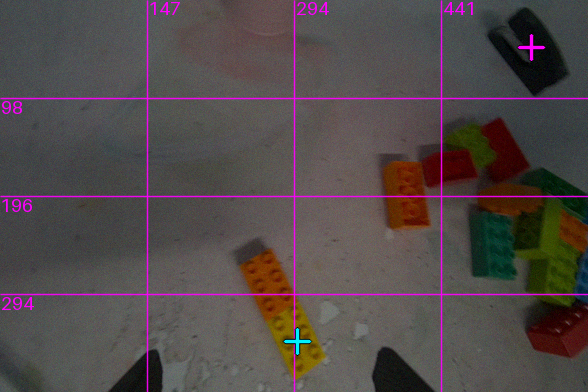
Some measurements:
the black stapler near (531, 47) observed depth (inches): 13.6
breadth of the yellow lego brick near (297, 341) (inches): 1.2
